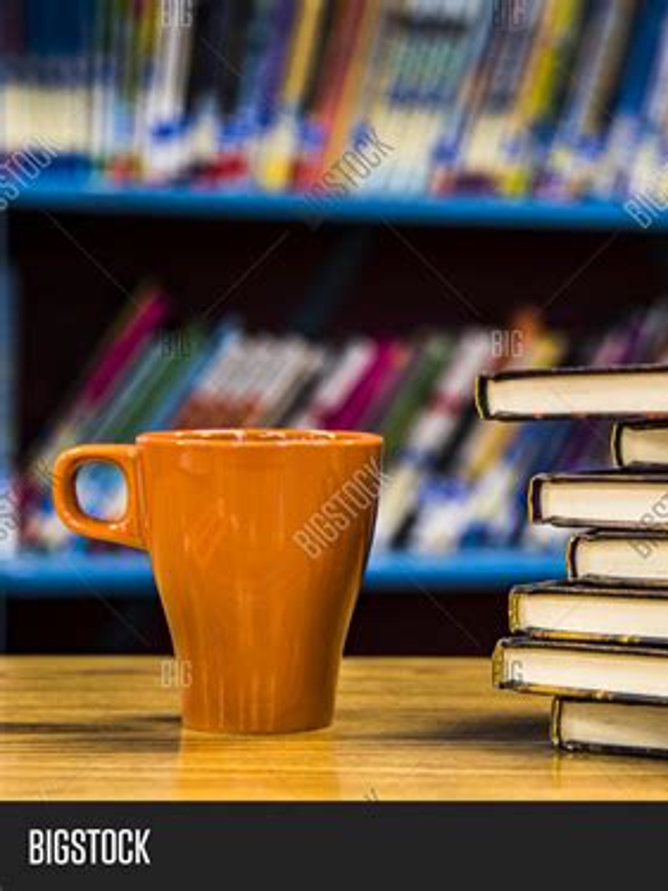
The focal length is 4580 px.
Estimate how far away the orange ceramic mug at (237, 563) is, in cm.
157.3
